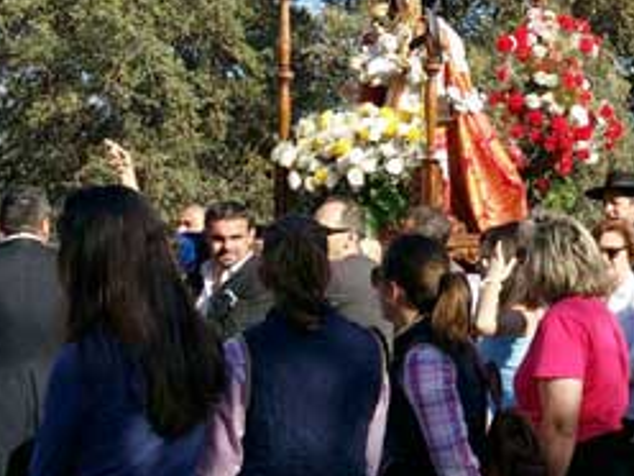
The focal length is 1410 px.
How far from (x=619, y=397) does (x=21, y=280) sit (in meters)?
2.52

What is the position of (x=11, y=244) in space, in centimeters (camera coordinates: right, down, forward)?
(-124, 2, 608)

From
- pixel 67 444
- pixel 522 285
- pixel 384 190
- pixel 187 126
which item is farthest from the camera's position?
pixel 187 126

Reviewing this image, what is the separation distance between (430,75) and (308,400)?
548 cm

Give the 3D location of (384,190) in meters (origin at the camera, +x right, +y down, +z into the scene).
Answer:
(0.43, -0.30, 8.96)

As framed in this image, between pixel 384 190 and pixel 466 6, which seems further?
pixel 466 6

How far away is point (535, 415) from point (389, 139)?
13.3 ft

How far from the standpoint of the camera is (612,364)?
511 cm

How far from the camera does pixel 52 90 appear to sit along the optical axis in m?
28.3

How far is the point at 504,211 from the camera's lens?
9.46 m

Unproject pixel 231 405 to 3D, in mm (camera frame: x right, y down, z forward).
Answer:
(-210, 422, 3669)

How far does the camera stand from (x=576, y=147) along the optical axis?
31.3 feet

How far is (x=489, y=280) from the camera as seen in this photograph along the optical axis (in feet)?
21.1

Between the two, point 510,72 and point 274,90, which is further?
point 274,90

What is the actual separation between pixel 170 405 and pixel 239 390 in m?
0.40

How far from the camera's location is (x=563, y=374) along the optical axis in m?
4.82

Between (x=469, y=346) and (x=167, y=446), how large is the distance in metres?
1.36

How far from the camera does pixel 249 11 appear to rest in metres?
29.9

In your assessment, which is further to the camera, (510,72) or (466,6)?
(466,6)

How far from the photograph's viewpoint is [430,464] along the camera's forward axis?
4.17 meters

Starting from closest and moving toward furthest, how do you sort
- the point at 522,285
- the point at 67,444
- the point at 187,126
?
the point at 67,444, the point at 522,285, the point at 187,126

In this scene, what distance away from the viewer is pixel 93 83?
92.0 feet

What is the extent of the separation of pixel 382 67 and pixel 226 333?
3.30 meters
